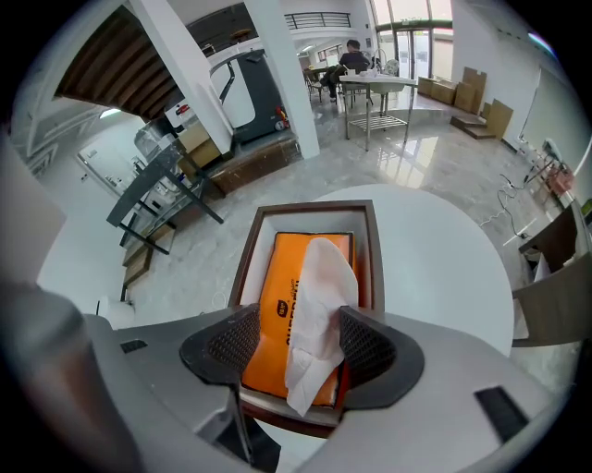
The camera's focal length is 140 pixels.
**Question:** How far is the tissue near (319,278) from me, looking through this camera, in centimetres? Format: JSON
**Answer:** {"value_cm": 10.8}

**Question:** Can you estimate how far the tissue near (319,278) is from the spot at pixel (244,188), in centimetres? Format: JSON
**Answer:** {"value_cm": 168.3}

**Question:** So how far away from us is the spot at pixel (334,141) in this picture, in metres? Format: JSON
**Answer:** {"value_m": 1.571}

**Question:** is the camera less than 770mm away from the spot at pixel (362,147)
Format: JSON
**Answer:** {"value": false}

